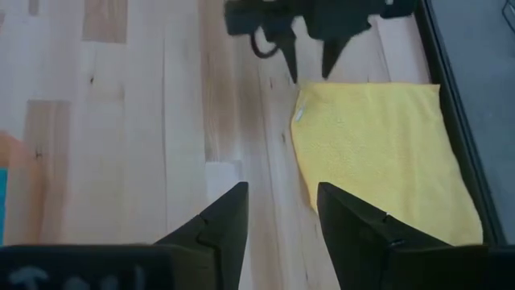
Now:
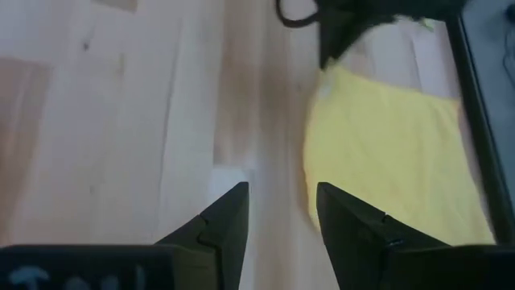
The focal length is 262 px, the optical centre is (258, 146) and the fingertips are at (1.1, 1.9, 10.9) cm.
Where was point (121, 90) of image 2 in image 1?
[124, 112]
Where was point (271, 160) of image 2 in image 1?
[255, 154]
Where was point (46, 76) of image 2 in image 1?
[66, 110]
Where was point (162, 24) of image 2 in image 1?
[149, 51]
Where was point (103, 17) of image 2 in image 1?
[101, 53]
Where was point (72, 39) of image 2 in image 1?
[79, 76]
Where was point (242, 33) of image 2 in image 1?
[217, 47]
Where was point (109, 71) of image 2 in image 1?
[113, 98]
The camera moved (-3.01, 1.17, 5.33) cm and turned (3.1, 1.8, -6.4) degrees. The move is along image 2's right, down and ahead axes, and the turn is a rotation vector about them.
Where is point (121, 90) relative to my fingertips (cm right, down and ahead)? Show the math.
In image 1: (124, 112)
Lens distortion: small
With the camera's turn undone = (124, 112) rotated by (-3.1, -1.8, 6.4) degrees = (118, 111)
Shift in y = 111 - 90 = 21 px
Pixels from centre = 111 - 146 = -35 px
Depth = (focal length * move down - pixels from centre * move ahead) / shift = (262 * 1.17 - (-35) * 5.33) / 21 = (306.54 - (-186.55)) / 21 = 493.09 / 21 = 23.5 cm
Right of the camera = (x - centre x) * depth / focal length = (121 - 258) * 23.5 / 262 = -12.3 cm
Down from the camera = (y - centre y) * depth / focal length = (90 - 146) * 23.5 / 262 = -5.0 cm
Offset = (right, down, depth) - fingertips = (-12.3, -5.0, 23.5) - (1.1, 1.9, 10.9) = (-13.4, -6.9, 12.6) cm
Between the fingers? no
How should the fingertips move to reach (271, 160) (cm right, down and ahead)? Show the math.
In image 1: (255, 154)
Lens distortion: small
With the camera's turn undone = (255, 154) rotated by (-3.1, -1.8, 6.4) degrees = (245, 167)
Shift in x = 245 - 271 = -26 px
Pixels from centre = 245 - 258 = -13 px
Depth = (focal length * move right - pixels from centre * move ahead) / shift = (262 * (-3.01) - (-13) * 5.33) / (-26) = (-788.62 - (-69.29)) / (-26) = -719.33 / (-26) = 27.7 cm
Right of the camera = (x - centre x) * depth / focal length = (271 - 258) * 27.7 / 262 = 1.4 cm
Down from the camera = (y - centre y) * depth / focal length = (160 - 146) * 27.7 / 262 = 1.5 cm
Offset = (right, down, depth) - fingertips = (1.4, 1.5, 27.7) - (1.1, 1.9, 10.9) = (0.3, -0.4, 16.8) cm
Between the fingers? no
